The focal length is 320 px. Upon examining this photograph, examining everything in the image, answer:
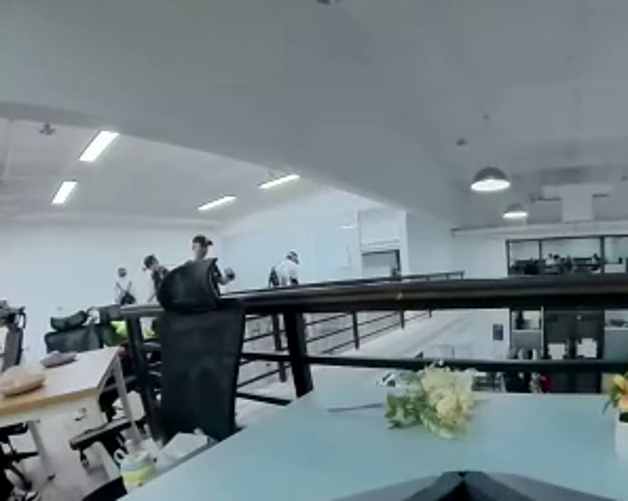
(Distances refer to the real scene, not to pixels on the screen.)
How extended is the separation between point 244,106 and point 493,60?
2512mm

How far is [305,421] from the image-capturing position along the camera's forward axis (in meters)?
0.63

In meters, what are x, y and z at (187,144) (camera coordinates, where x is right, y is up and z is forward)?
(-0.950, 0.768, 2.511)

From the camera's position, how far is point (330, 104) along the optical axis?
3.36 metres

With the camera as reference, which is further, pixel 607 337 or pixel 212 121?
pixel 607 337

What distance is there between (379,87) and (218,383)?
3.73 m

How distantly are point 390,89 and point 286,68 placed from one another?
1.42m

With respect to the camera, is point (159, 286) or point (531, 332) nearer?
point (159, 286)

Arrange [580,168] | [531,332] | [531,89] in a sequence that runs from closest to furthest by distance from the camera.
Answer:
[531,89]
[580,168]
[531,332]

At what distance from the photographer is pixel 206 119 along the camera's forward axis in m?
2.56

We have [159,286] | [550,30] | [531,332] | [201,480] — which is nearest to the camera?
[201,480]

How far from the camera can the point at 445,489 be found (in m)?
0.08

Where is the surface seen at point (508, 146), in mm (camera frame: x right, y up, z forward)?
(2826, 1756, 4309)

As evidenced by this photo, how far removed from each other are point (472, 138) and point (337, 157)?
7.336 ft

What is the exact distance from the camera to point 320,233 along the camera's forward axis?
5234 mm

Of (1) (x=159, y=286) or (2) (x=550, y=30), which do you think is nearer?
(1) (x=159, y=286)

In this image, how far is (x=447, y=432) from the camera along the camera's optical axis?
0.43 meters

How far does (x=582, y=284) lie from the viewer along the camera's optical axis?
20.99 inches

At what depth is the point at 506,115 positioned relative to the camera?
3669 mm

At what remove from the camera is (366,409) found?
2.071 feet

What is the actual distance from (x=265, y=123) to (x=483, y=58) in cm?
229.0

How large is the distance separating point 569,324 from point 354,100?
19.856 ft

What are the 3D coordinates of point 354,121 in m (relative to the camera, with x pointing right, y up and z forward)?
(0.377, 1.450, 3.633)
